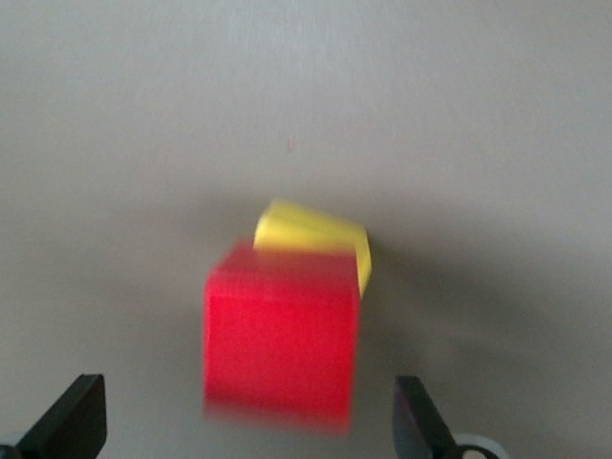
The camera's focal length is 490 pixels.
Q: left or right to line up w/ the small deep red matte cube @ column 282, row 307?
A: right
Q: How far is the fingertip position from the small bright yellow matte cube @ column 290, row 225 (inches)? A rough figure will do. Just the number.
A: 3
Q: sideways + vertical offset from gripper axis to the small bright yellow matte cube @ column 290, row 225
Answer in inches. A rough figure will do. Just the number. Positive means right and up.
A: [1, 2]
